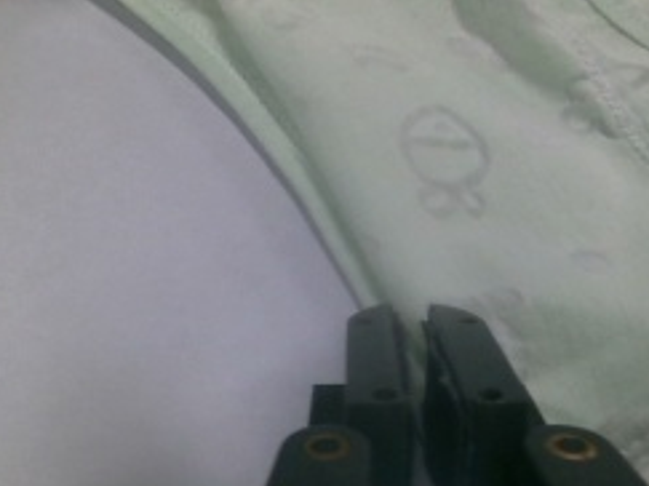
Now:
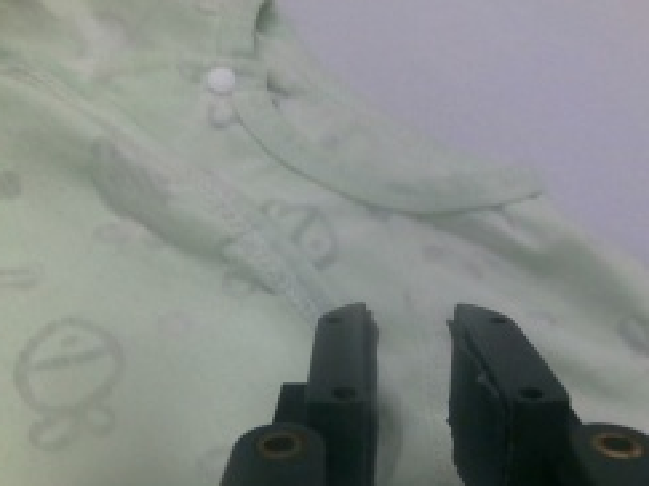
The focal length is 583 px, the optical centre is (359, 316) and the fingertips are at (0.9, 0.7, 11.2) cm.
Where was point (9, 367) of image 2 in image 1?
[394, 132]
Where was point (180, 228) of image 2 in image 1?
[535, 54]
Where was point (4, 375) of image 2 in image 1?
[391, 138]
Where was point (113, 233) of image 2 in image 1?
[463, 47]
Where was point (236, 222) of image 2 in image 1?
[589, 62]
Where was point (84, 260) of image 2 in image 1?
[441, 62]
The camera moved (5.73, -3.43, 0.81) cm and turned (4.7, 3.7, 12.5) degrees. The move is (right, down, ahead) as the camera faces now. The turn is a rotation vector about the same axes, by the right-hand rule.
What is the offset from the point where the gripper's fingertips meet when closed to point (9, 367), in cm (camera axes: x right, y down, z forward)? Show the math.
Same point in image 1: (394, 132)
Lens distortion: small
With the camera's turn undone = (394, 132) rotated by (-4.7, -3.7, -12.5) degrees = (322, 184)
Shift in x = 322 − 9 = 313 px
Pixels from centre = 322 − 359 = -37 px
Depth = (focal length × move right − pixels from centre × move ahead) ÷ shift = (583 × 5.73 − (-37) × 0.81) ÷ 313 = (3340.59 − (-29.97)) ÷ 313 = 3370.56 ÷ 313 = 10.8 cm
Right of the camera = (x − centre x) × depth ÷ focal length = (9 − 359) × 10.8 ÷ 583 = -6.5 cm
Down from the camera = (y − centre y) × depth ÷ focal length = (367 − 316) × 10.8 ÷ 583 = 0.9 cm
From the fingertips = (right, down, depth) − fingertips = (-6.5, 0.9, 10.8) − (0.9, 0.7, 11.2) = (-7.4, 0.2, -0.4) cm
Between the fingers? no
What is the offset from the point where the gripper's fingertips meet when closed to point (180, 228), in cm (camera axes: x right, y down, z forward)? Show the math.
Same point in image 1: (535, 54)
Lens distortion: small
With the camera's turn undone = (535, 54) rotated by (-4.7, -3.7, -12.5) degrees = (437, 86)
Shift in x = 437 − 180 = 257 px
Pixels from centre = 437 − 359 = 78 px
Depth = (focal length × move right − pixels from centre × move ahead) ÷ shift = (583 × 5.73 − 78 × 0.81) ÷ 257 = (3340.59 − 63.18) ÷ 257 = 3277.41 ÷ 257 = 12.8 cm
Right of the camera = (x − centre x) × depth ÷ focal length = (180 − 359) × 12.8 ÷ 583 = -3.9 cm
Down from the camera = (y − centre y) × depth ÷ focal length = (228 − 316) × 12.8 ÷ 583 = -1.9 cm
From the fingertips = (right, down, depth) − fingertips = (-3.9, -1.9, 12.8) − (0.9, 0.7, 11.2) = (-4.8, -2.6, 1.6) cm
Between the fingers? no
